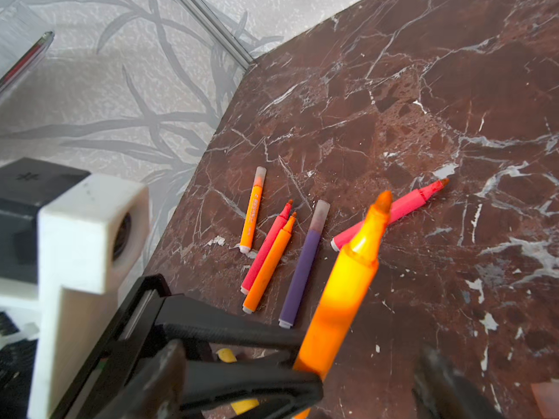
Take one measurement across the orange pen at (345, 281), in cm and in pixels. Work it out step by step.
Real size ≈ 1.5 cm
Edge pixels: (330, 275), (366, 291)
Size in the image = √((366 - 330)² + (291 - 275)²) = 39 px
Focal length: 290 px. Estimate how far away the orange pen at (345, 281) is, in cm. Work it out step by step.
Depth = focal length × real size / size in the image = 290 × 1.5 / 39 = 11.2 cm
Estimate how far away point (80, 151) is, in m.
0.572
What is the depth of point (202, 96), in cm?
75.2
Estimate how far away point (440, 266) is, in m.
0.232
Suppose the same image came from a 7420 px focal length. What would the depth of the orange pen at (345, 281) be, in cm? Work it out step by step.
Depth = focal length × real size / size in the image = 7420 × 1.5 / 39 = 285.4 cm
